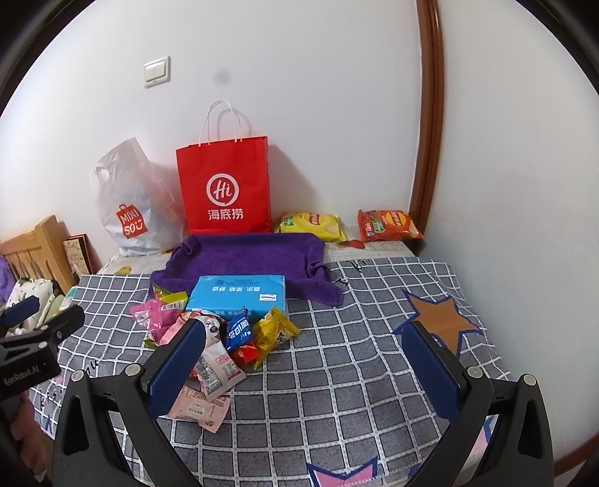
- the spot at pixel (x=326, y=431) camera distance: 215 mm
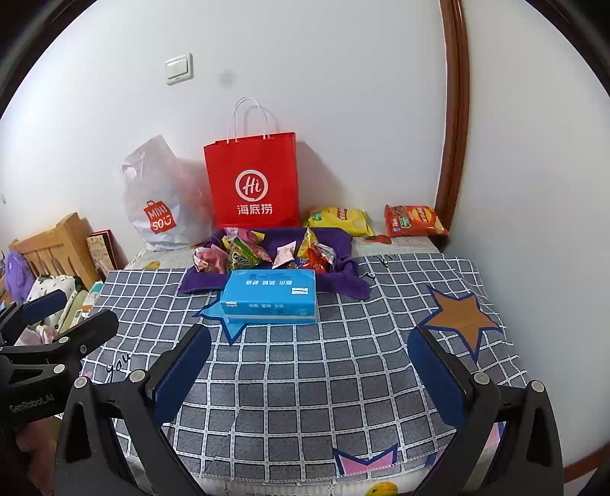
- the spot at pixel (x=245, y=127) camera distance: 557 mm
